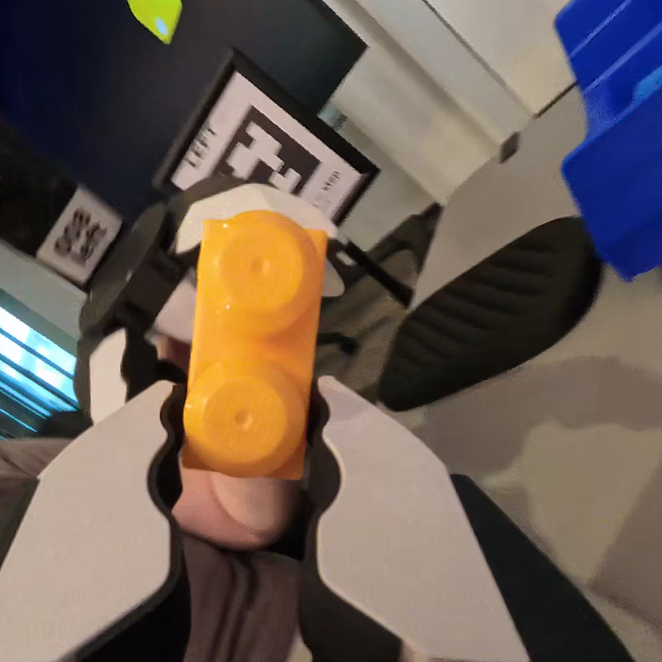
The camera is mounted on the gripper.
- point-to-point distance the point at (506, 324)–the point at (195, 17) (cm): 135
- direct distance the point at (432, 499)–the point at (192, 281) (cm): 17
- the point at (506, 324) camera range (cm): 36
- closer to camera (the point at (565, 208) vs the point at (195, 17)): point at (565, 208)
